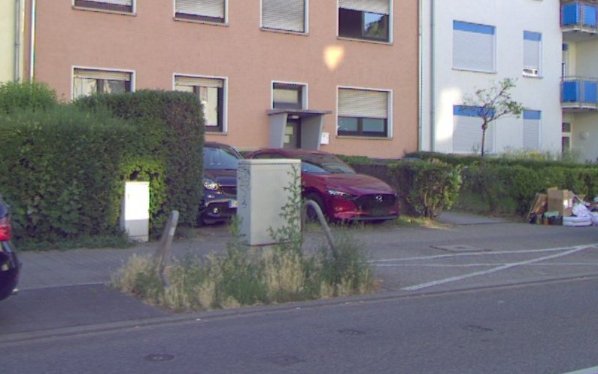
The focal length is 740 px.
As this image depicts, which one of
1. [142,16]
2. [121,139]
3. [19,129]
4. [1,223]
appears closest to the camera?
[1,223]

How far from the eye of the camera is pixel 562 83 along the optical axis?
30.0 metres

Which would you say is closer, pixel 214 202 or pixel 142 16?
pixel 214 202

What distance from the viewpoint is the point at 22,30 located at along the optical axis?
683 inches

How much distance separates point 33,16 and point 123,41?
98.0 inches

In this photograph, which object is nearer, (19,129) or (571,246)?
(19,129)

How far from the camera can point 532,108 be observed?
29.6 m

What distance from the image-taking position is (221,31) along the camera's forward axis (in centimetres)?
2085

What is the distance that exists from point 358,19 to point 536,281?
16.3 meters

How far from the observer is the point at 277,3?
22206 millimetres

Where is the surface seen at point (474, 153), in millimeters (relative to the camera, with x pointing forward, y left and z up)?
(22945, -5132, 993)

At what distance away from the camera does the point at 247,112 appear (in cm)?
2153

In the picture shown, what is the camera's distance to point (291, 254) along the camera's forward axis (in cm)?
884

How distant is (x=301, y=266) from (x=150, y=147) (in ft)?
12.6

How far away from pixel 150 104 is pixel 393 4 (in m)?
15.3

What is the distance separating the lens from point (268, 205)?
9048 millimetres

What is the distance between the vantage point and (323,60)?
23.1 m

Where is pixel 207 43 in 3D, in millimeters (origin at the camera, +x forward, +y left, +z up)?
(20536, 2595, 3879)

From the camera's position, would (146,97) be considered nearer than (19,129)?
No

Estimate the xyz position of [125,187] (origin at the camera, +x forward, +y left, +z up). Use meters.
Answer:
(11.06, 2.65, -0.02)

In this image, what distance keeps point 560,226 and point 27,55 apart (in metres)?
12.4

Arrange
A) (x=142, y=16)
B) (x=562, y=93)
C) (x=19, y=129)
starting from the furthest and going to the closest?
(x=562, y=93), (x=142, y=16), (x=19, y=129)

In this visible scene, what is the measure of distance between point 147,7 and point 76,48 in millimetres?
2353
